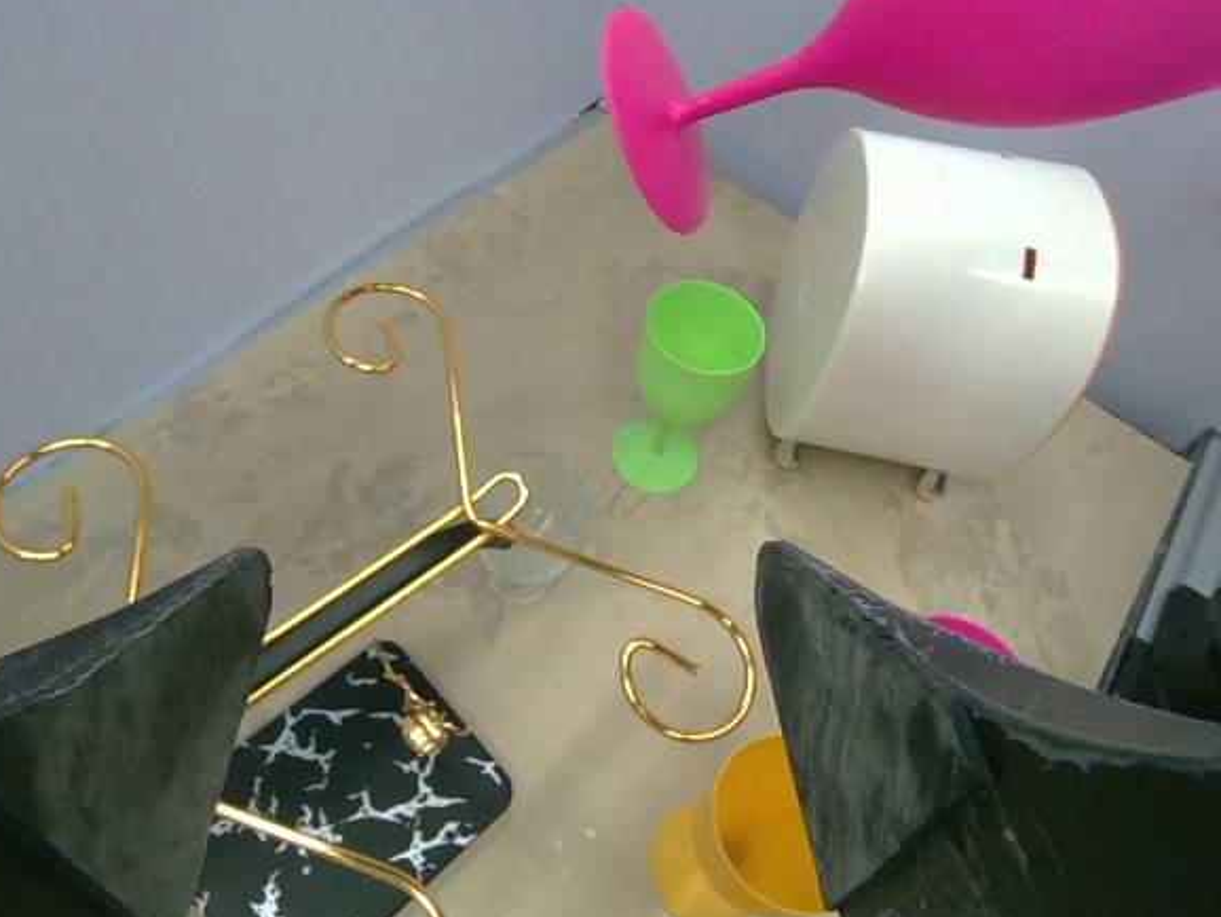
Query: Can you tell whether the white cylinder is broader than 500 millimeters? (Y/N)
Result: N
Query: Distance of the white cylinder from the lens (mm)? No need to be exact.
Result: 528
